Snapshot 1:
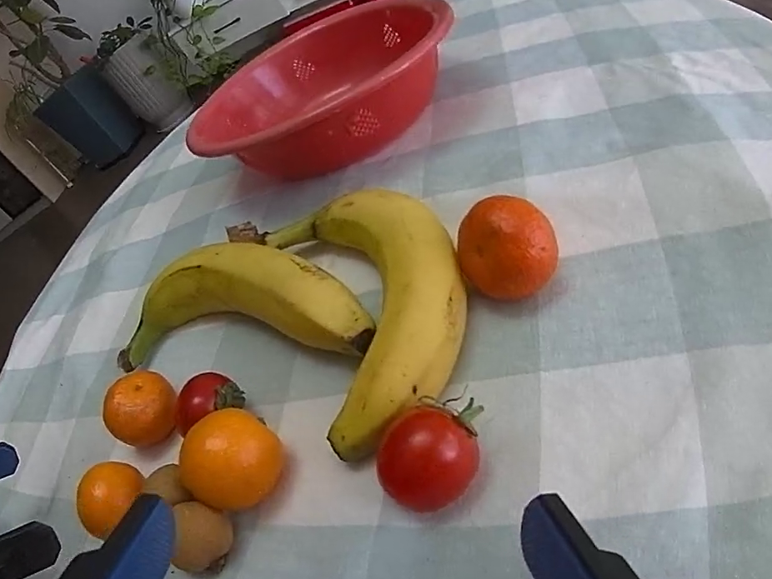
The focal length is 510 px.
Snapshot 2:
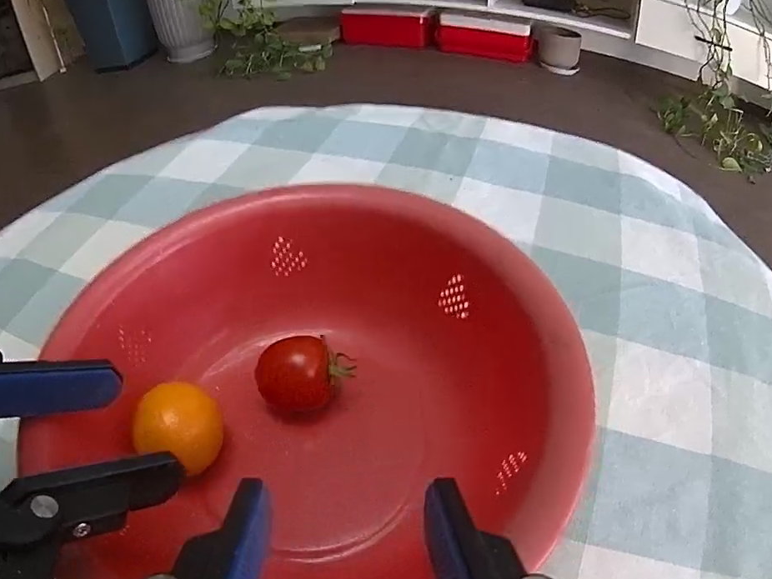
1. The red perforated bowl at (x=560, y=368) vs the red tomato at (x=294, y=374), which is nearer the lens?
The red perforated bowl.
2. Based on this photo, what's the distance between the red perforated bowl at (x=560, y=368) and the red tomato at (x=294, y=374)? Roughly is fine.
99 mm.
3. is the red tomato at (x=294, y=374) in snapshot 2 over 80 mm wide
No.
